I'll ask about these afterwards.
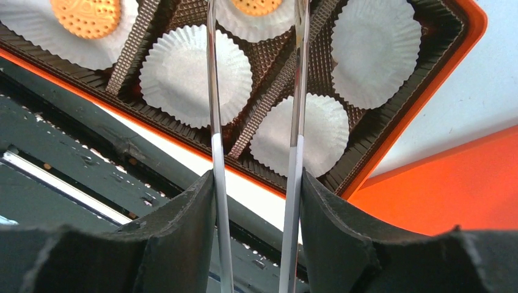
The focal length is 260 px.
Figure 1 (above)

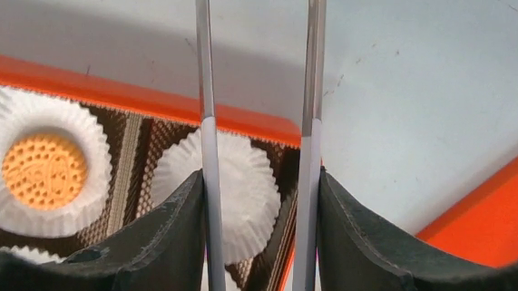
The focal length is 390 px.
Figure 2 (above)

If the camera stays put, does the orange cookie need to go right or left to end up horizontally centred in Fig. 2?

Right.

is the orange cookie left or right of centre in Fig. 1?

Left.

